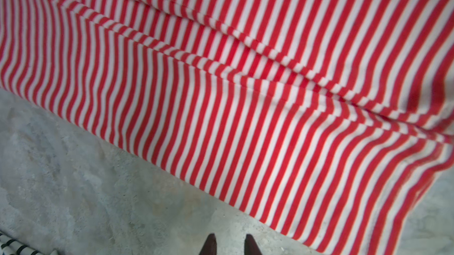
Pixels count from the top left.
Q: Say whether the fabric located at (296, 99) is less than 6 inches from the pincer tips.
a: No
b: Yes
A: b
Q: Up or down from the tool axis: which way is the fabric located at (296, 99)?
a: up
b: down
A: a
